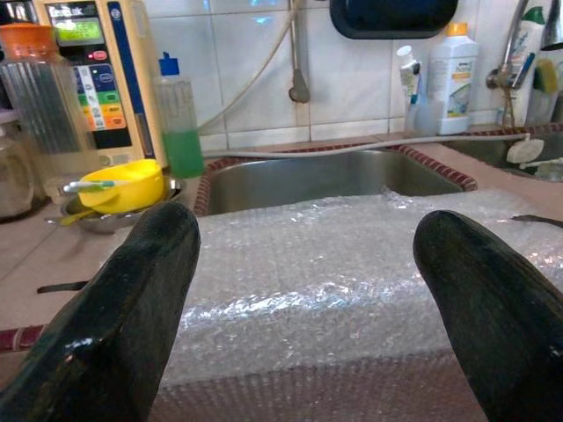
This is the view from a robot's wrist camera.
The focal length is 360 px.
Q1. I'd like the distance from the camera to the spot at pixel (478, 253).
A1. 78 mm

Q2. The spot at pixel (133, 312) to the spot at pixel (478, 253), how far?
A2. 72 mm

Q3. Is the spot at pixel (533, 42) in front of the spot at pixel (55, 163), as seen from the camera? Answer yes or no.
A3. no

